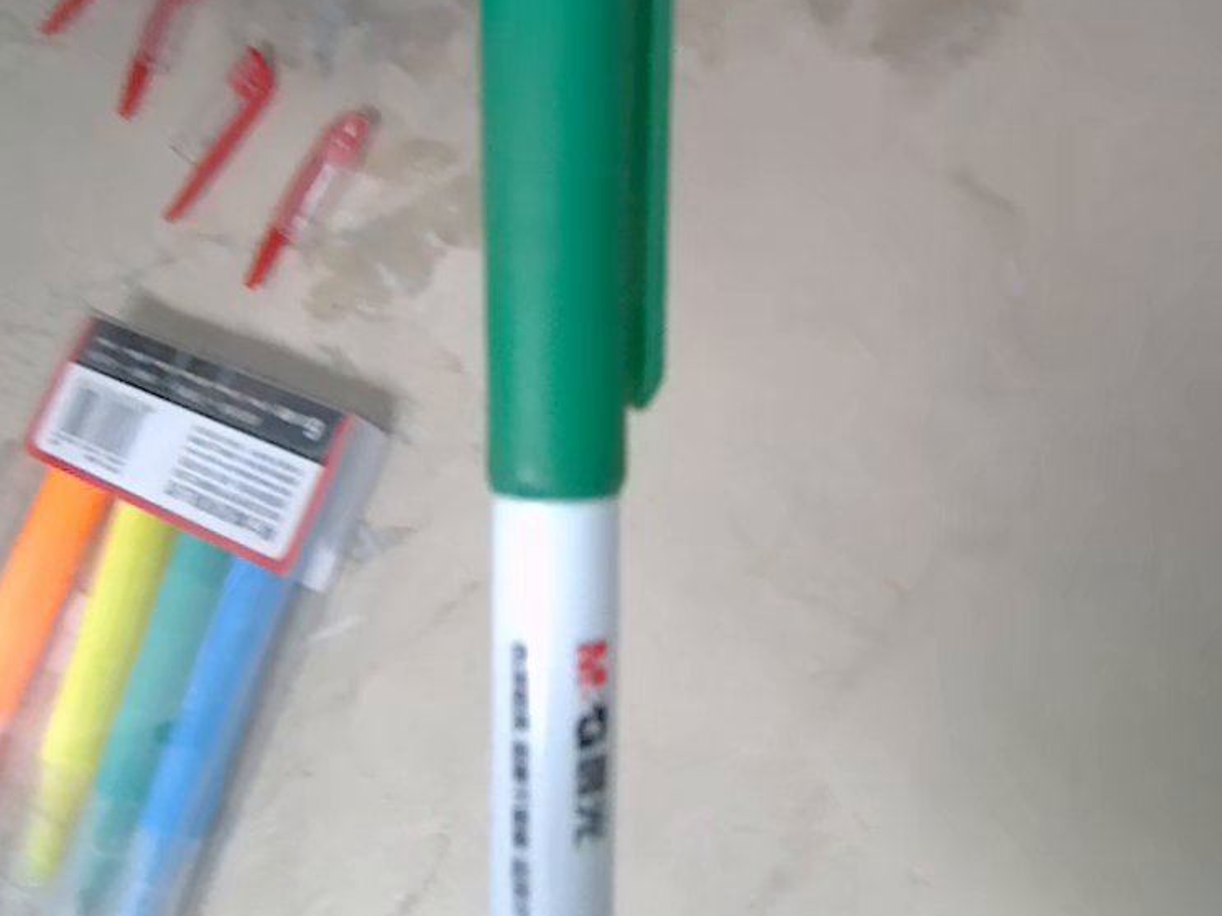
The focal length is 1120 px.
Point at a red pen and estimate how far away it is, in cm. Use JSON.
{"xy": [341, 147], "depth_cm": 29.9}
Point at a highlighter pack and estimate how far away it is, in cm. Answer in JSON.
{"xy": [66, 778], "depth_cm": 26.5}
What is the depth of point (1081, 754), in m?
0.20
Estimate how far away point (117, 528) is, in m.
0.28
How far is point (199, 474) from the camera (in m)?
0.27
